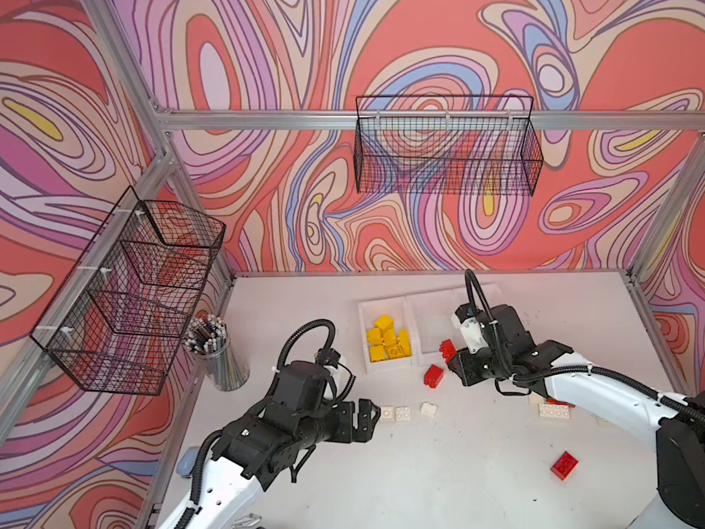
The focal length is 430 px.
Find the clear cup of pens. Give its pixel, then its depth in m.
(207, 337), 0.886 m
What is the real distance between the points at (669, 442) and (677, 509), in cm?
9.9
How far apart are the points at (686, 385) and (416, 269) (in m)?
0.771
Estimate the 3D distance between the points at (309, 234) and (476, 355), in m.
0.643
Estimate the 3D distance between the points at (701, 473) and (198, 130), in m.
1.105
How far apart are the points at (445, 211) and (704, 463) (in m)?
0.849
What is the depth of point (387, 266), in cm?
127.7
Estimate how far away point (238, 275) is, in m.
1.267
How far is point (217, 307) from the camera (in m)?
1.220
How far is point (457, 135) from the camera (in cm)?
99.0
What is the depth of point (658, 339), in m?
1.140
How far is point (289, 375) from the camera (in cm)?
56.6
